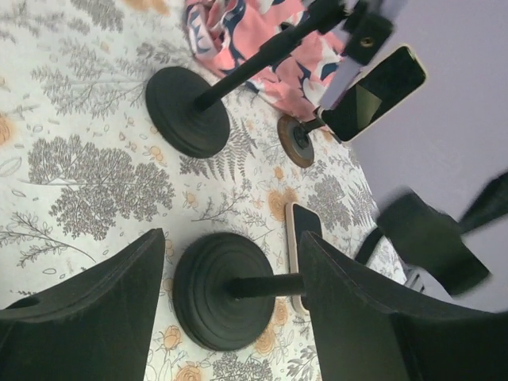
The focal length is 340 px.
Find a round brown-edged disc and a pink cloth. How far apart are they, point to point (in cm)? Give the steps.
Round brown-edged disc: pixel (301, 155), depth ≈ 54.9 cm
Pink cloth: pixel (231, 24), depth ≈ 47.4 cm
Difference in the image plane ≈ 20.6 cm
Depth difference = 54.9 - 47.4 = 7.5 cm
Distance = √(difference in the image plane² + depth difference²) = √(20.6² + 7.5²) = 21.9 cm
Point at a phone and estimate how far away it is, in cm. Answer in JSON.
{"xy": [397, 77], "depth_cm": 47.5}
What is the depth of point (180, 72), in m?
0.39
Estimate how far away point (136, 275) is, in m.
0.11
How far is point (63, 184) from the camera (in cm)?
26.5
